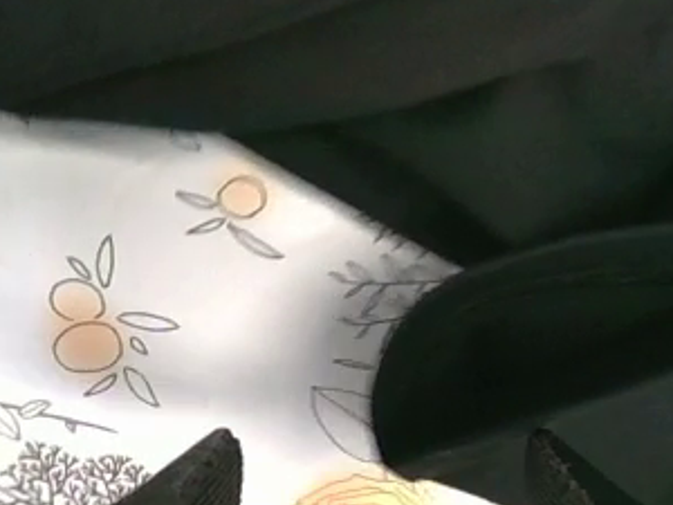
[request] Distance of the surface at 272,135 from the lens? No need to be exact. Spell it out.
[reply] Sixteen centimetres
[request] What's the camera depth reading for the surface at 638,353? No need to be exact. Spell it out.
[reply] Fifteen centimetres
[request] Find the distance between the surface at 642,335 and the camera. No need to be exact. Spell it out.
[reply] Sixteen centimetres
